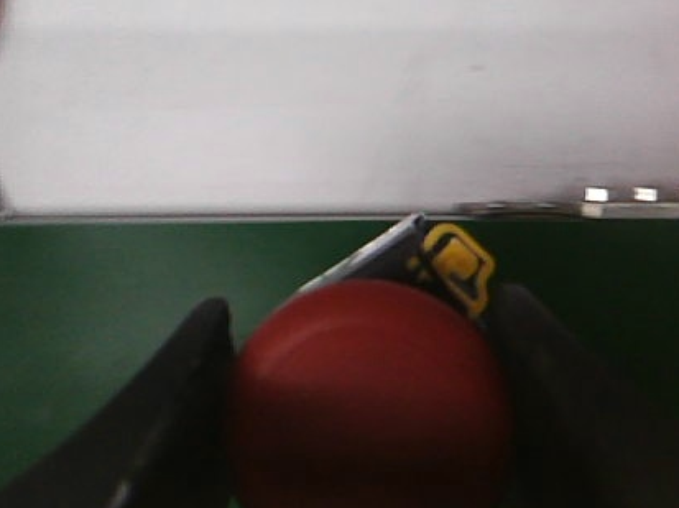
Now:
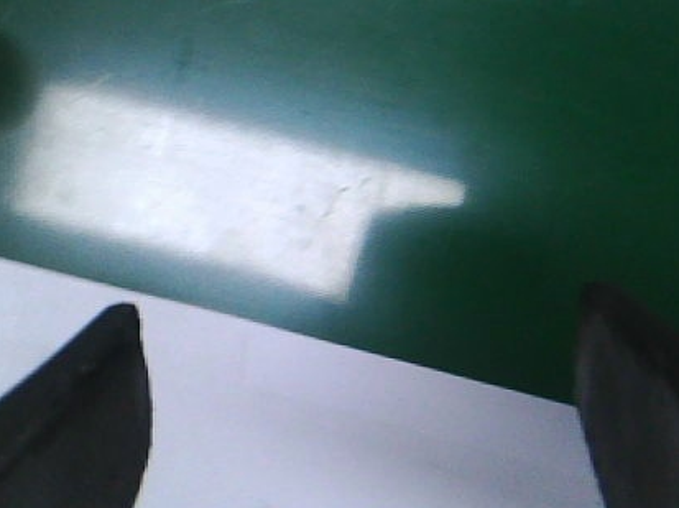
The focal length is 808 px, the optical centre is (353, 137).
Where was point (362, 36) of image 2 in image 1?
[97, 367]
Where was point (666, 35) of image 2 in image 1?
hidden
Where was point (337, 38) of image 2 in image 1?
[70, 375]
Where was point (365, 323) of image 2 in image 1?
out of view
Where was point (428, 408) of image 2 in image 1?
out of view
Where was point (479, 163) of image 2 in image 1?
hidden
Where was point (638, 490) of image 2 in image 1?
on the gripper
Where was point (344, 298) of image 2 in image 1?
out of view
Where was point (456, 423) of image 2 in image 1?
out of view
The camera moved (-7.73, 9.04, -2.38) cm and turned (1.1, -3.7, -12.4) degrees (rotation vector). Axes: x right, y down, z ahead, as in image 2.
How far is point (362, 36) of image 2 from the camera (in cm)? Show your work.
In image 1: (97, 367)
Lens distortion: small
Without the rotation = (97, 367) rotated by (-1.1, 3.7, 12.4) degrees = (108, 325)
Shift in y = 325 - 36 = 289 px
Pixels from centre = 325 - 137 = 188 px
Depth = (focal length * move down - pixels from centre * move ahead) / shift = (808 * 9.04 - 188 * (-2.38)) / 289 = (7304.32 - (-447.44)) / 289 = 7751.76 / 289 = 26.8 cm
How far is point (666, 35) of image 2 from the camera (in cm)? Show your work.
In image 1: hidden, so can't triangulate
Estimated depth ~ 26.1 cm
